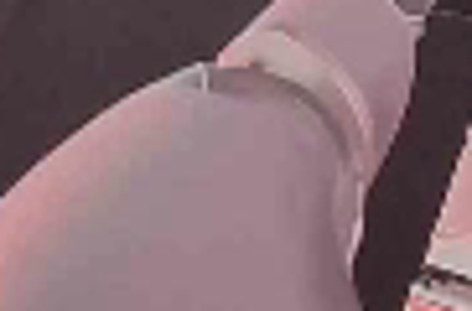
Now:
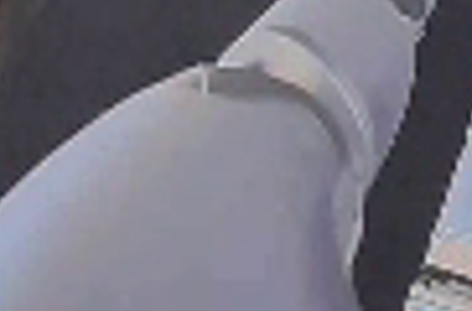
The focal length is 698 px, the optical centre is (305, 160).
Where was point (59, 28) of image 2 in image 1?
[10, 67]
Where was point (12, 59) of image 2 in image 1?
out of view
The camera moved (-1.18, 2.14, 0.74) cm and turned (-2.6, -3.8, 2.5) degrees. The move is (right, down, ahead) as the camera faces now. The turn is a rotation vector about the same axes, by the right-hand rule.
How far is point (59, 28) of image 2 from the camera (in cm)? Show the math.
In image 1: (10, 67)
Lens distortion: too large to triangulate
Depth by eye ≈ 107.6 cm
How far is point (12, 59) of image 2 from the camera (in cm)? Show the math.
In image 1: out of view, so can't triangulate
Depth by eye ≈ 111.1 cm
